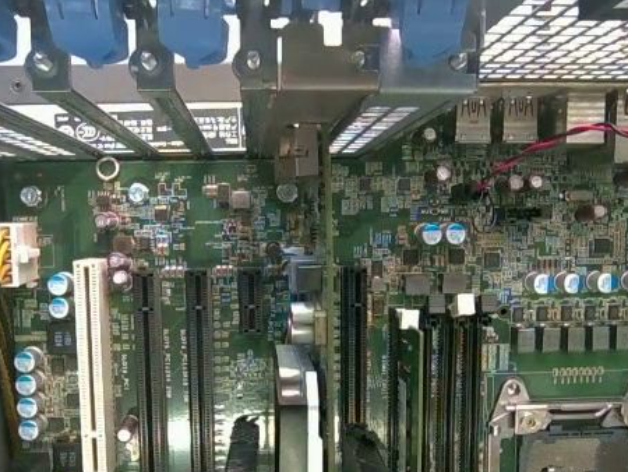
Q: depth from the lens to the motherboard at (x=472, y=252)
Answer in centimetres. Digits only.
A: 22.7
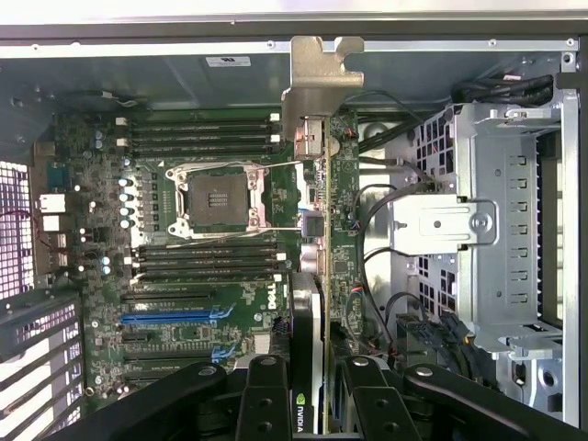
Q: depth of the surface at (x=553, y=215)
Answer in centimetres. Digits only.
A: 29.0
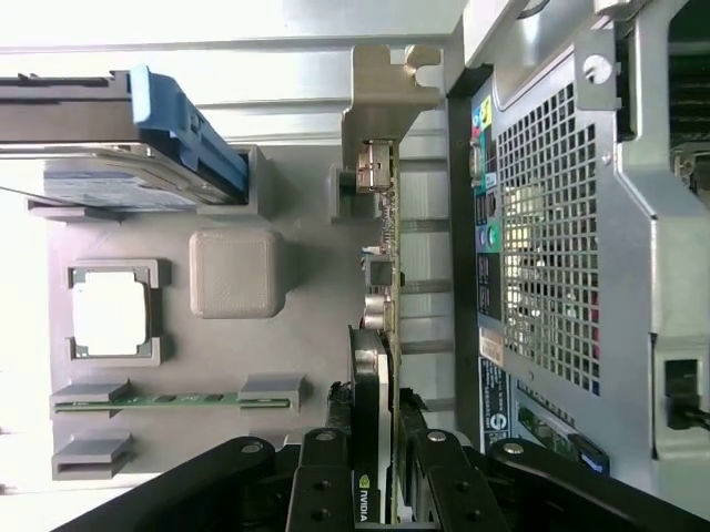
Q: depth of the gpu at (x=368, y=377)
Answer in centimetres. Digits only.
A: 13.7
